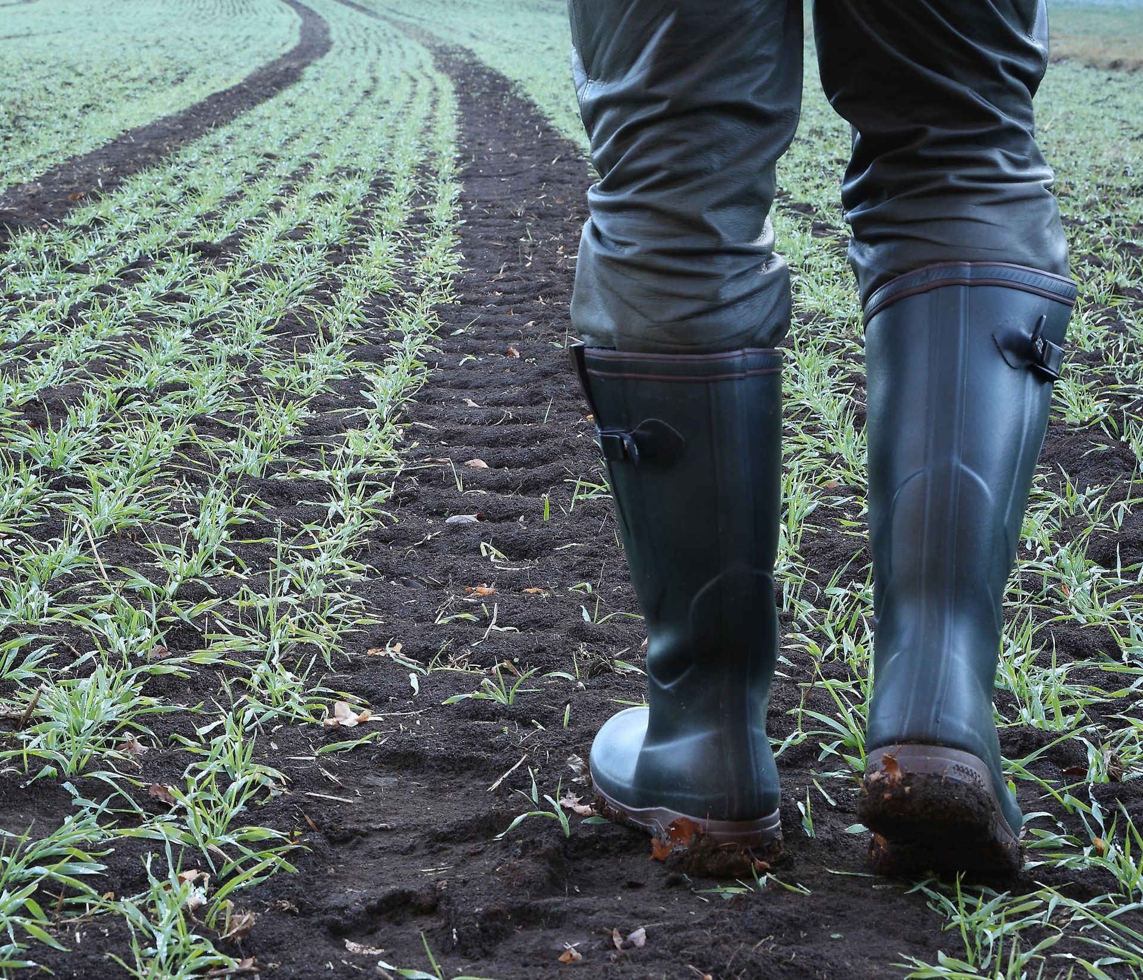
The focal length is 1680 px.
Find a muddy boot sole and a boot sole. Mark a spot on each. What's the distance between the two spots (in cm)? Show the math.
Muddy boot sole: pixel (702, 837), depth ≈ 118.3 cm
Boot sole: pixel (709, 829), depth ≈ 118.0 cm
Gap in the image plane ≈ 0.8 cm
Depth gap = 118.3 - 118.0 = 0.3 cm
Total distance = sqrt(gap in the image plane^2 + depth gap^2) = sqrt(0.8^2 + 0.3^2) = 0.9 cm
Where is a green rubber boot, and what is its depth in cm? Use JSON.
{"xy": [950, 546], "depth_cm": 112.1}
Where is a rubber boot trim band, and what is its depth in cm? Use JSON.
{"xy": [971, 278], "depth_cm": 114.8}
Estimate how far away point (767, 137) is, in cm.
112.9
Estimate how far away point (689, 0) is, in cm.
107.8
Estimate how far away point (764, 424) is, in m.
1.155
